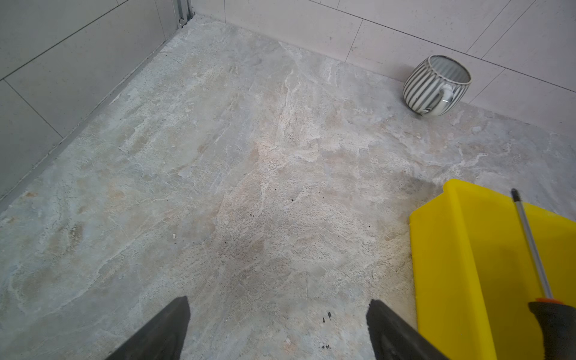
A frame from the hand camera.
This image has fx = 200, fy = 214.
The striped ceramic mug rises 7.8 centimeters from the work surface.
